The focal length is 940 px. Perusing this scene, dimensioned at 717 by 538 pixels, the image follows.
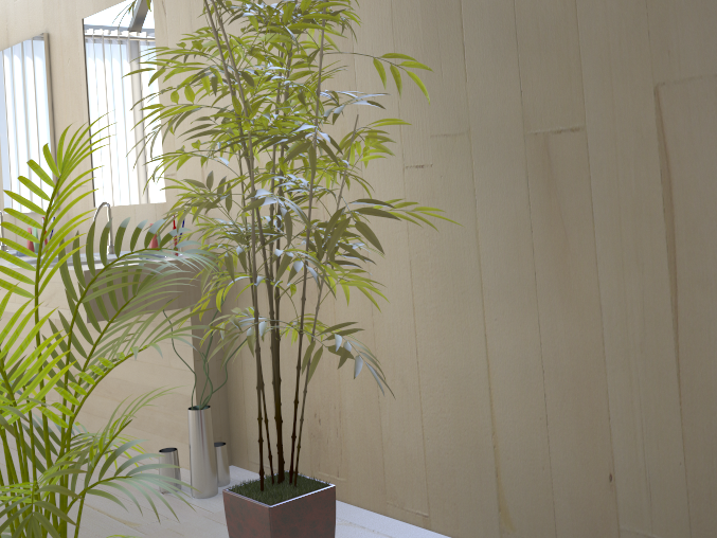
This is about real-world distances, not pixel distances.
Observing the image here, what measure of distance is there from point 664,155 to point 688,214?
14 cm

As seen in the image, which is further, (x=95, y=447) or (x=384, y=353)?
(x=384, y=353)

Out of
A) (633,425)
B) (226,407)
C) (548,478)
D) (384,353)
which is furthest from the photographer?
(226,407)

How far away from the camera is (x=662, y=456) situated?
2.18m

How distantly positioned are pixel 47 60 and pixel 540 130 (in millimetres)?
2974

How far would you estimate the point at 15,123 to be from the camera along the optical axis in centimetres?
478

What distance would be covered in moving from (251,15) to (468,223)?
859 millimetres

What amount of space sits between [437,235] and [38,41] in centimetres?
278

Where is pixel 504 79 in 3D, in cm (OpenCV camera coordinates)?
(38, -48, 238)

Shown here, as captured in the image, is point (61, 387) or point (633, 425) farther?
point (633, 425)

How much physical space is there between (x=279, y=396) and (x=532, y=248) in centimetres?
73

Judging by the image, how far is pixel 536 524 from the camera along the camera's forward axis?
2.48 meters

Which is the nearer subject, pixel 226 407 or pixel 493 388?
pixel 493 388

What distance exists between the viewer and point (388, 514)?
2.92m

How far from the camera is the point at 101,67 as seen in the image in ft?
13.3

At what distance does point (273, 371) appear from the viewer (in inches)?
94.3

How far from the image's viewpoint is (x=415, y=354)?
274 centimetres

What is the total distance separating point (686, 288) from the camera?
2.08 m

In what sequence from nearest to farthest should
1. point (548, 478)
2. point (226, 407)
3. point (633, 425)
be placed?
point (633, 425) → point (548, 478) → point (226, 407)

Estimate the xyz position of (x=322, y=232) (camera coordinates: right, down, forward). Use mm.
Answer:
(-92, -93, 2383)

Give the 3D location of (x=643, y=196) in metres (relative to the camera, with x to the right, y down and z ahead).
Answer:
(0.64, -0.16, 2.13)

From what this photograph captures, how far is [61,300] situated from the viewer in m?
3.29

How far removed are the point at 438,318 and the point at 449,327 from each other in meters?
0.04
